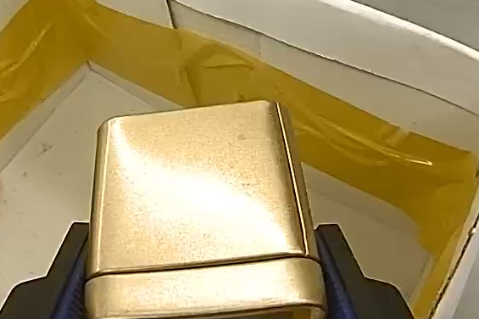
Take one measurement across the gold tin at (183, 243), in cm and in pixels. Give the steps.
Actual size ≈ 4.4 cm
Edges: (87, 254), (312, 229)
Size in pixels = √((312 - 87)² + (254 - 229)²) = 226 px
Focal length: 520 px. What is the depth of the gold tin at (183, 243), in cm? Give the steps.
Distance = focal length · actual size / size in pixels = 520 · 4.4 / 226 = 10.1 cm
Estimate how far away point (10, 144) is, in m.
0.277
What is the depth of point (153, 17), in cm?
21.2
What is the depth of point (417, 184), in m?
0.185
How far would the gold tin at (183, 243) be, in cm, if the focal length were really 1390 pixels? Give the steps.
Distance = focal length · actual size / size in pixels = 1390 · 4.4 / 226 = 27.1 cm
